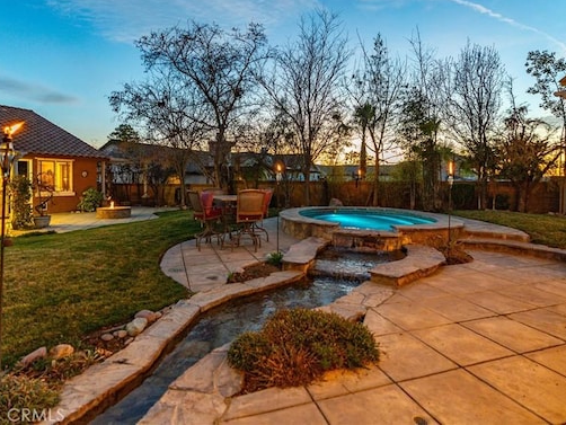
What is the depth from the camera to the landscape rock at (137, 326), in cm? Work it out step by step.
Edges: (128, 333), (147, 318)
Real span parallel to the image plane ≈ 23.4 cm
Apparent span = √((147 − 128)² + (333 − 318)²) = 24 px
Focal length ≈ 310 px
Distance = focal length × real span ÷ apparent span = 310 × 23.4 ÷ 24 = 302.2 cm
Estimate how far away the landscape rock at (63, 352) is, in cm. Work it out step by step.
Edges: (49, 353), (74, 349)
Real span parallel to the image plane ≈ 20.7 cm
Apparent span = √((74 − 49)² + (353 − 349)²) = 25 px
Distance = focal length × real span ÷ apparent span = 310 × 20.7 ÷ 25 = 256.7 cm
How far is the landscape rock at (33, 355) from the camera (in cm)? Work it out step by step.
Edges: (18, 363), (47, 350)
Real span parallel to the image plane ≈ 25.3 cm
Apparent span = √((47 − 18)² + (363 − 350)²) = 32 px
Distance = focal length × real span ÷ apparent span = 310 × 25.3 ÷ 32 = 245.1 cm
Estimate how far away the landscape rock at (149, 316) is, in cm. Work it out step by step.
Edges: (135, 313), (159, 318)
Real span parallel to the image plane ≈ 24.9 cm
Apparent span = √((159 − 135)² + (318 − 313)²) = 25 px
Distance = focal length × real span ÷ apparent span = 310 × 24.9 ÷ 25 = 308.8 cm
